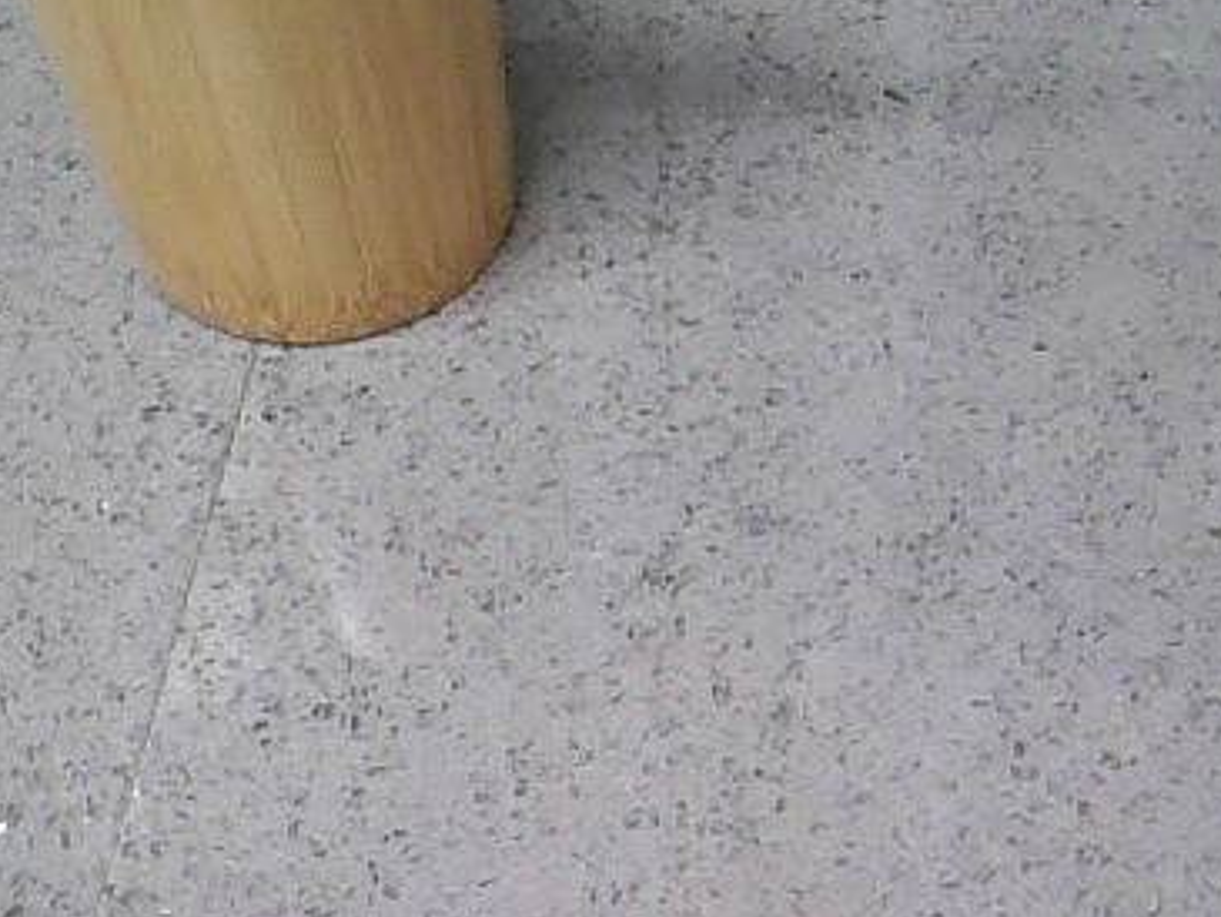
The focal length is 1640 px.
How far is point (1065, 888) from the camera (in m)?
0.274
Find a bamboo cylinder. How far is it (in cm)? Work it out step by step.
Position in the image: (282, 81)
Edge pixels: (85, 128), (506, 128)
Span in the image = 506 - 85 = 421 px
Physical span: about 7.6 cm
Depth = focal length * physical span / span in the image = 1640 * 7.6 / 421 = 29.6 cm
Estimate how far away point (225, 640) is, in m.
0.296
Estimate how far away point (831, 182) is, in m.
0.352
